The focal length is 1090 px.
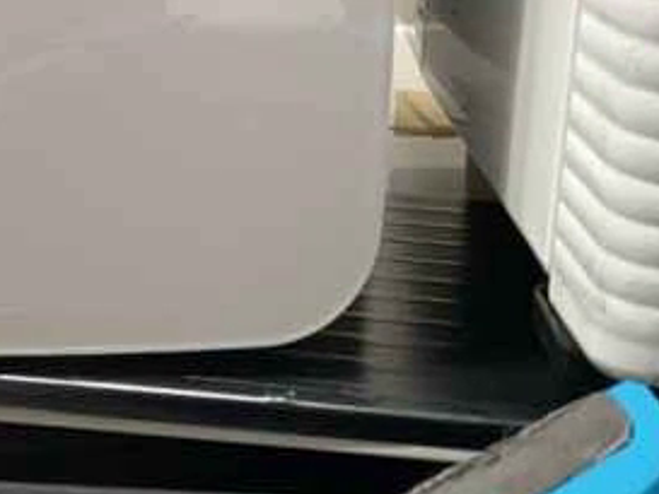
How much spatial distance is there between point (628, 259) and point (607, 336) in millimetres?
21

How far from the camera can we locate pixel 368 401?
0.953 feet

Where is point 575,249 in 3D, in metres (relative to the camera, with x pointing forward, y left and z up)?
(0.251, -0.057, 0.000)

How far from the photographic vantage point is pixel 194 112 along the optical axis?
261mm

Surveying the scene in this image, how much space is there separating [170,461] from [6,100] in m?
0.11

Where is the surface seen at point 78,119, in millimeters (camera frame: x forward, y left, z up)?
(263, 57, 29)

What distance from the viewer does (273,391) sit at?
0.29 metres

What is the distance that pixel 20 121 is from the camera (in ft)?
0.86

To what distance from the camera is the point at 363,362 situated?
0.31 metres

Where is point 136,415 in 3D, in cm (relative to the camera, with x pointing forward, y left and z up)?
(29.2, 4.9, -4.4)

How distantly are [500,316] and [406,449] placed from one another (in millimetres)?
73

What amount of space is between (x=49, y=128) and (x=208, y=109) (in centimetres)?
3.6

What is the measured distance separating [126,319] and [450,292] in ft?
0.38

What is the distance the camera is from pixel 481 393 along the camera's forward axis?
0.976ft

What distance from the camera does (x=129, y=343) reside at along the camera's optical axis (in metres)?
0.29

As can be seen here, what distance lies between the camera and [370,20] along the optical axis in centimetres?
25.2

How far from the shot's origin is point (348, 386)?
0.30m
